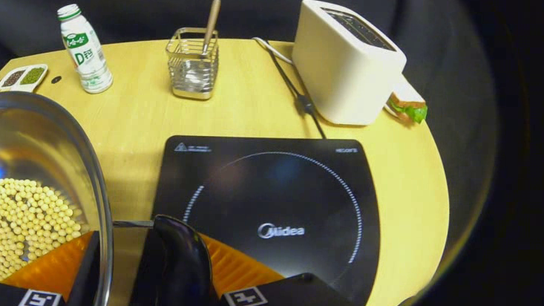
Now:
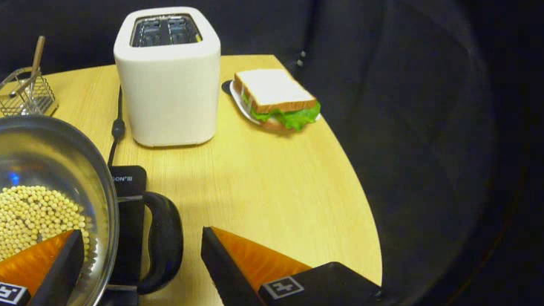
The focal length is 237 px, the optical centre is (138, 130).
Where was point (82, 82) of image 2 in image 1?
[228, 52]
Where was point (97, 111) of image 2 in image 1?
[272, 85]
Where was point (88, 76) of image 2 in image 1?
[231, 47]
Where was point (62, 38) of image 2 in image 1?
[189, 5]
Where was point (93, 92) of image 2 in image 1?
[248, 64]
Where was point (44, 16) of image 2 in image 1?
out of view
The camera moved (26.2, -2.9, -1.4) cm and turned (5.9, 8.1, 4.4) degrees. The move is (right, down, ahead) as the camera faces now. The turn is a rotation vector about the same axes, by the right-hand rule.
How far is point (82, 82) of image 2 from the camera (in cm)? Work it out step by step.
Match in image 1: (228, 52)
Lens distortion: too large to triangulate
Depth by eye ≈ 53.3 cm
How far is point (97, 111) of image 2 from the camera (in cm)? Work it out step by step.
Match in image 1: (272, 85)
Lens distortion: too large to triangulate
Depth by eye ≈ 43.7 cm
